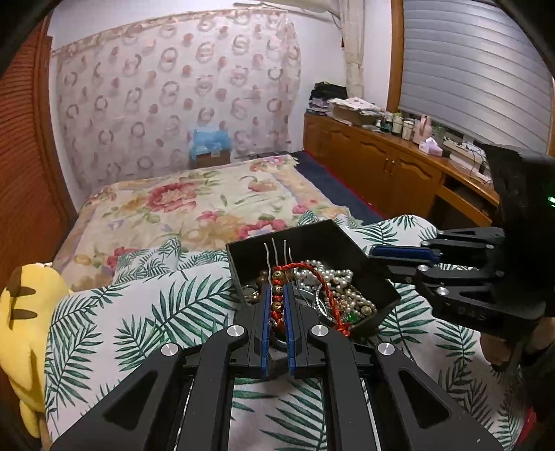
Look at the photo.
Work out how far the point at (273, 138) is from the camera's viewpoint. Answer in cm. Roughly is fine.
194 centimeters
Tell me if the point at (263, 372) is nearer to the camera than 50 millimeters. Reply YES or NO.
NO
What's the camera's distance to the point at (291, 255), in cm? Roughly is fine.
25 centimeters
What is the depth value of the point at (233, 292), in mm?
231 millimeters
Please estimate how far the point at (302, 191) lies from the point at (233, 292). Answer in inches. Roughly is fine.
34 inches
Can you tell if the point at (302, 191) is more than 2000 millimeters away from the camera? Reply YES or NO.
NO
